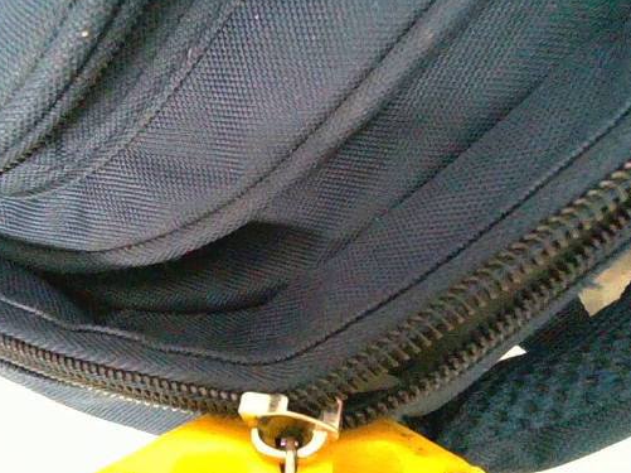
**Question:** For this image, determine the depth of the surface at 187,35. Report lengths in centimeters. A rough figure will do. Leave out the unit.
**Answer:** 9

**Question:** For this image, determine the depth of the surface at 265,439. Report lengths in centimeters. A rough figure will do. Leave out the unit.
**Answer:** 7

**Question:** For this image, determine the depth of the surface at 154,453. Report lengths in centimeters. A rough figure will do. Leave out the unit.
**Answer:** 7

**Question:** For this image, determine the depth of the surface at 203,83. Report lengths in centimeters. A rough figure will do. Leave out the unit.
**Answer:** 9

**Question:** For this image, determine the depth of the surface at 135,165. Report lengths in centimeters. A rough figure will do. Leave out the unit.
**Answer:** 10

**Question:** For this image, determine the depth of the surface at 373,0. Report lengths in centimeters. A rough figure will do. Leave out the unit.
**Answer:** 9

